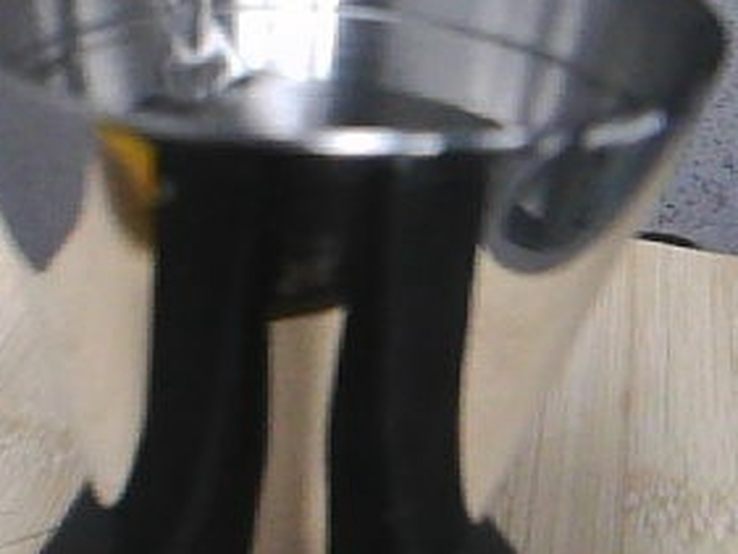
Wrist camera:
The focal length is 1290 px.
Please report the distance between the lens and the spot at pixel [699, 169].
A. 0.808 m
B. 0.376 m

B

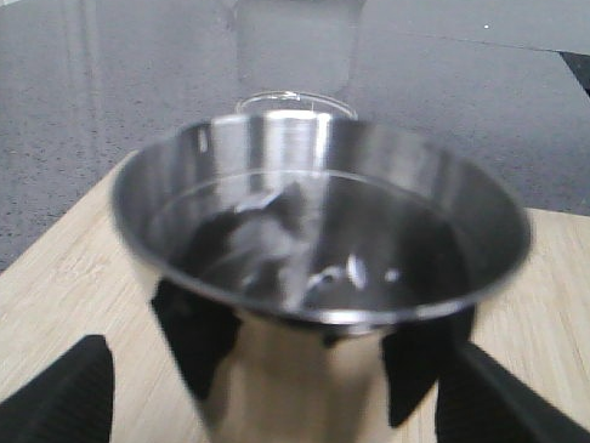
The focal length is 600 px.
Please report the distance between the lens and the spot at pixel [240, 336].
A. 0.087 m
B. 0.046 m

A

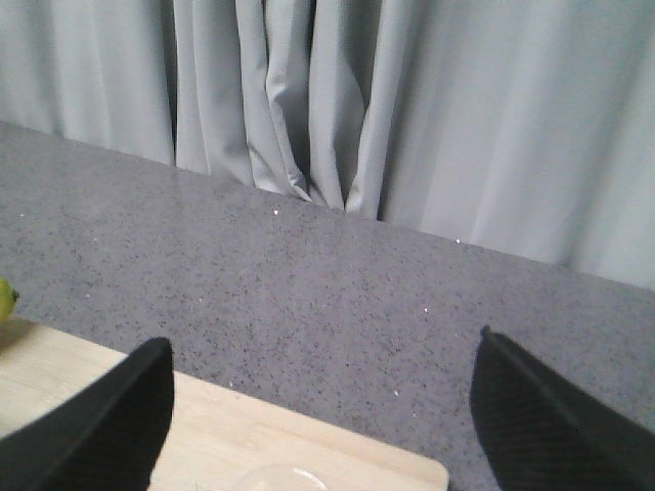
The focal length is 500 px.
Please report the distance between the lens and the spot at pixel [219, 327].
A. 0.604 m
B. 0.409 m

B

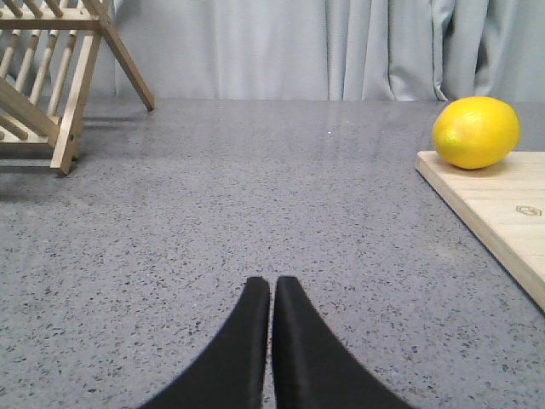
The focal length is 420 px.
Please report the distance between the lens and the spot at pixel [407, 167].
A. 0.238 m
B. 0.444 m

B

